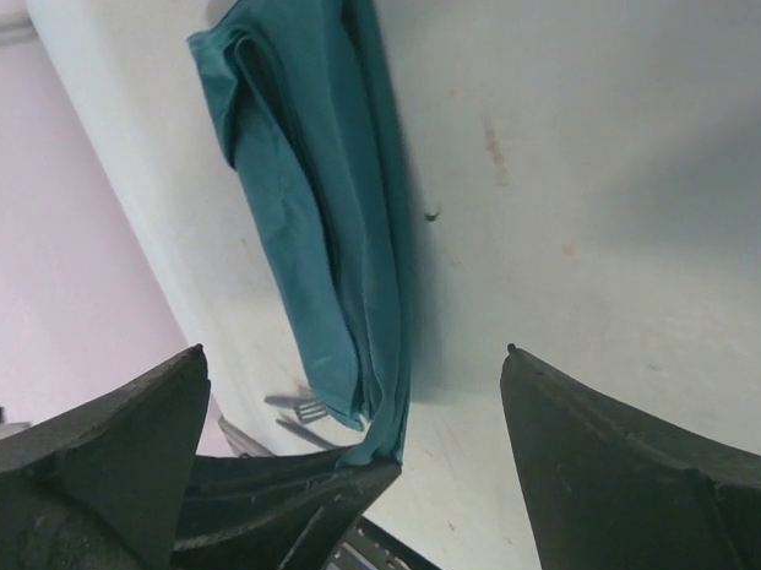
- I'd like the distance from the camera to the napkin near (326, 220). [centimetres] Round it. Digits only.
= 27
